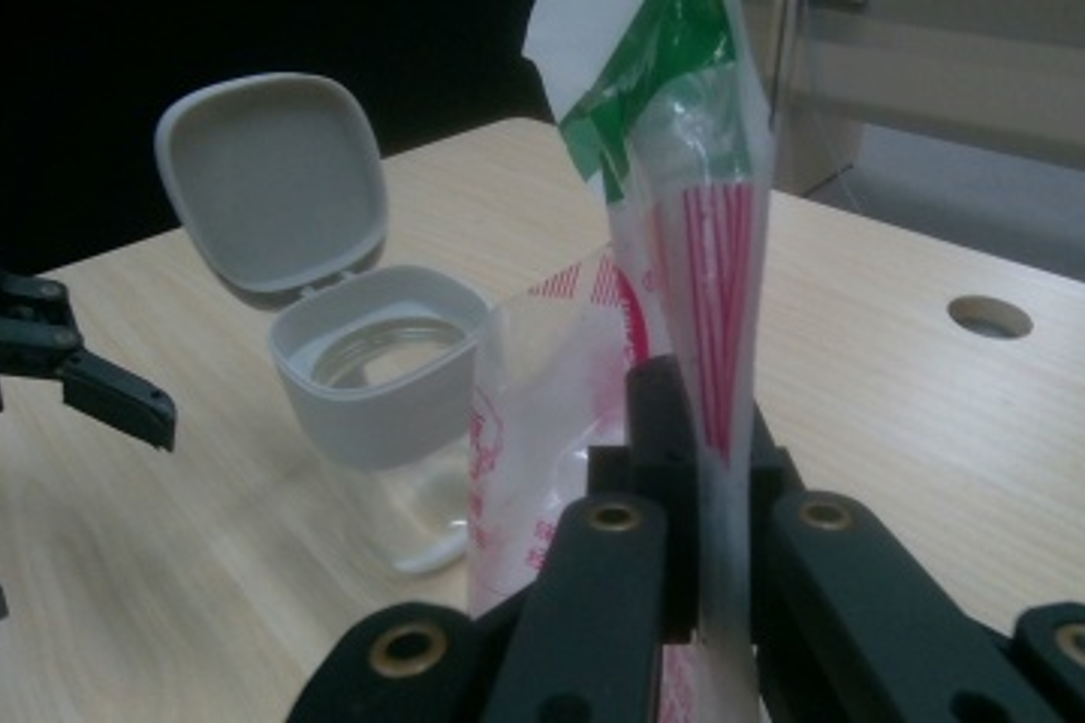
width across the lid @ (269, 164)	3.0 in.
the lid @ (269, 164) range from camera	9.4 in.
